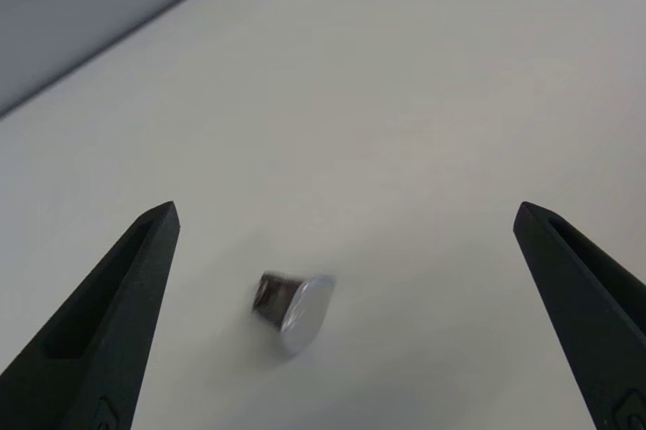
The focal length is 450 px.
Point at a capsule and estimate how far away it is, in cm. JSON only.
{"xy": [292, 309], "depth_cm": 18.1}
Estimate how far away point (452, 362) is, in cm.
20.7
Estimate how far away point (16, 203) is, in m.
0.220
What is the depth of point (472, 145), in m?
0.217
